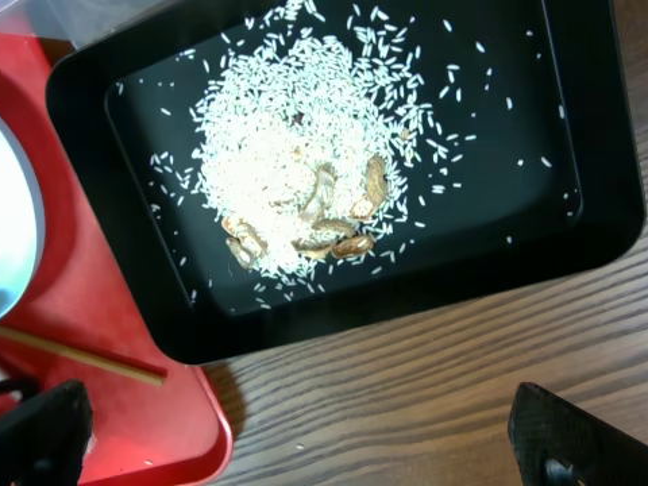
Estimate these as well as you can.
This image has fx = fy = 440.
Which is at a greater distance from the camera, the surface at <278, 24> or the surface at <458, 408>?
=> The surface at <458, 408>.
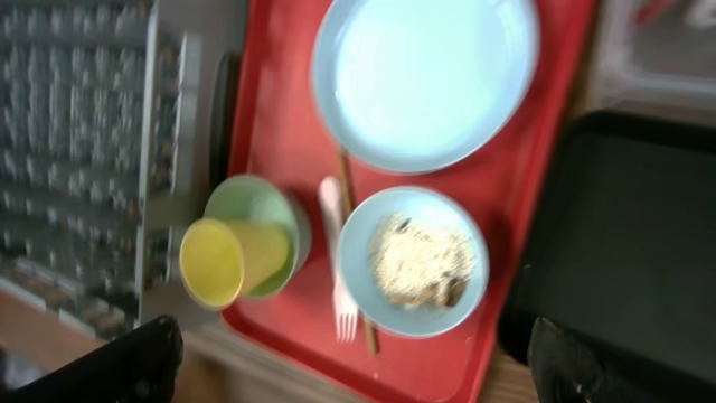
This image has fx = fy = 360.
Which is at a greater distance from the camera, the surface at <253, 338> or the surface at <542, 38>?
=> The surface at <253, 338>.
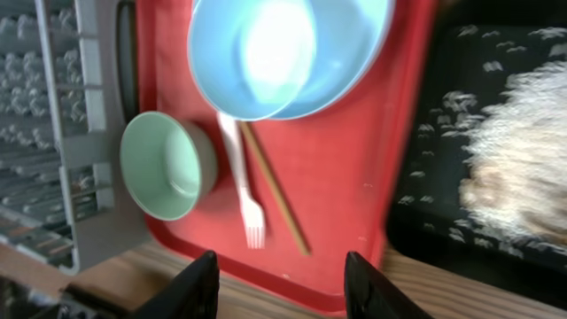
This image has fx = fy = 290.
Which is at a greater distance from the camera, the surface at <316, 298> or the surface at <422, 47>?
=> The surface at <316, 298>.
